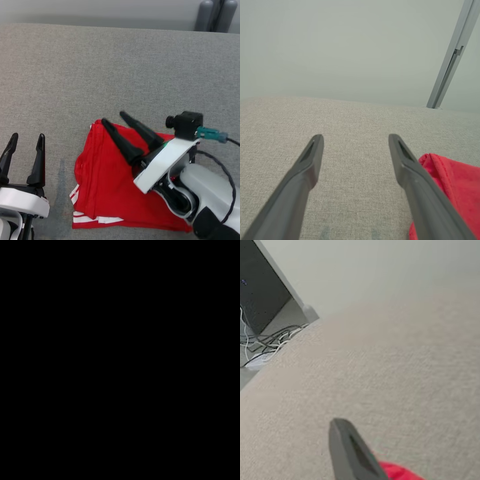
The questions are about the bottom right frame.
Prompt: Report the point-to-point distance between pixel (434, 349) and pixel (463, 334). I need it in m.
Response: 0.027 meters

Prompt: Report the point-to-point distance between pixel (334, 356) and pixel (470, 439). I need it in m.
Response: 0.245 meters

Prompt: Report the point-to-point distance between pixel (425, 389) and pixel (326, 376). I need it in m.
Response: 0.147 meters

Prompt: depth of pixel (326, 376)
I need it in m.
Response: 0.422 meters

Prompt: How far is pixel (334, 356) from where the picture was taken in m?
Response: 0.458 meters

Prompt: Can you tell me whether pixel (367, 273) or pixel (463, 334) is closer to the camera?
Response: Pixel (463, 334)

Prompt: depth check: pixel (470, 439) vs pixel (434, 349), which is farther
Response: Pixel (434, 349)

